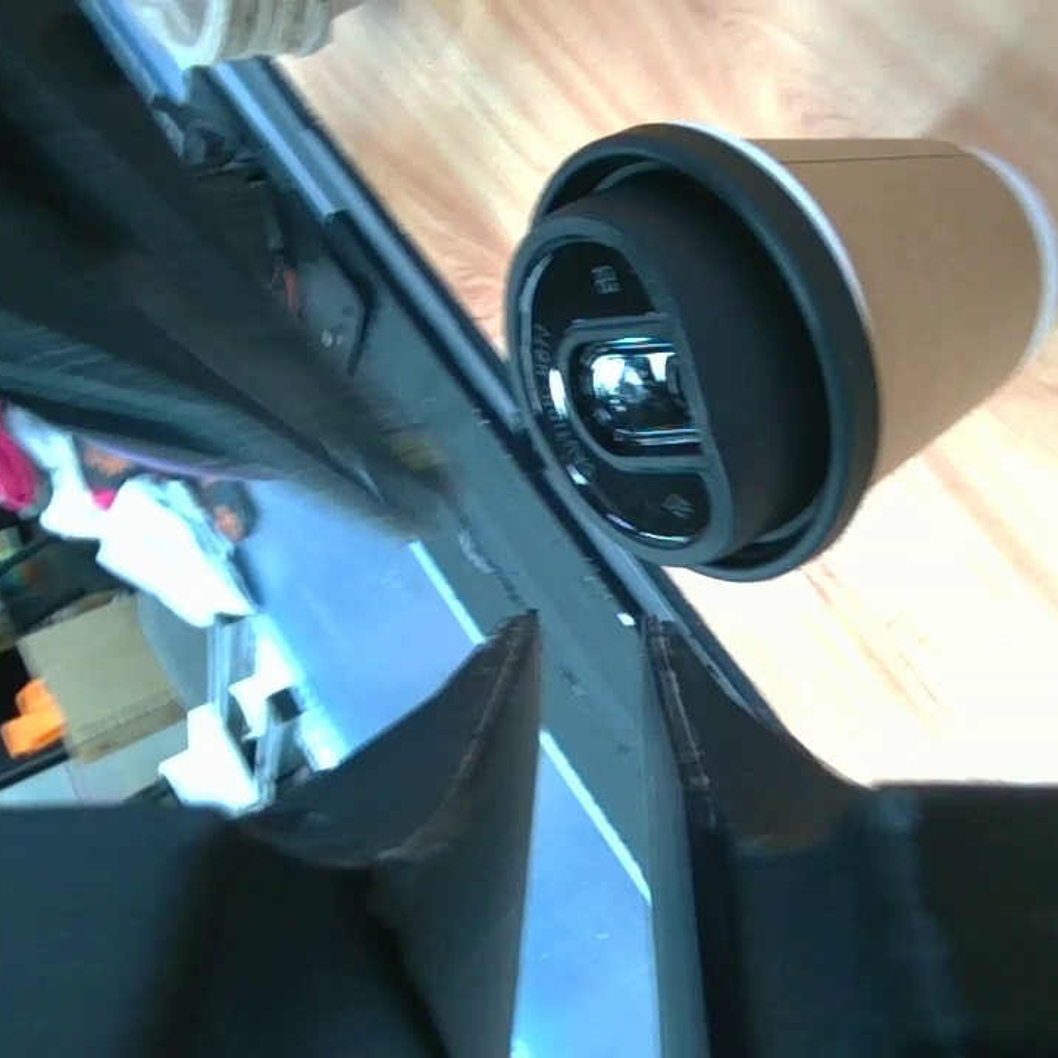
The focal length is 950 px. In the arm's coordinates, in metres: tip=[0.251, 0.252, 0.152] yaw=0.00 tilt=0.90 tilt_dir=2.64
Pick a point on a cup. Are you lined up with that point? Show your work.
Cup: at (776, 332)
Going straight down, the gripper lands at: (764, 540)
Offset right in the picture ≈ 0.003 m
Offset up in the picture ≈ 0.041 m
Picture right, in the arm's axes = (cos(yaw), sin(yaw)) = (cos(0.00), sin(0.00)) = (1.000, 0.000)
Picture up, in the arm's axes = (-sin(yaw), cos(yaw)) = (0.000, 1.000)
Move = offset right × picture right + offset up × picture up = 0.003 × (1.000, 0.000) + 0.041 × (0.000, 1.000) = (0.003, 0.041) m
Target = tip + move = (0.251, 0.252) + (0.003, 0.041) = (0.254, 0.293) m
Distance to move = √(0.003² + 0.041²) = 0.041 m
Lined up (within 0.02 m)? 0.041 ≥ 0.02, so no
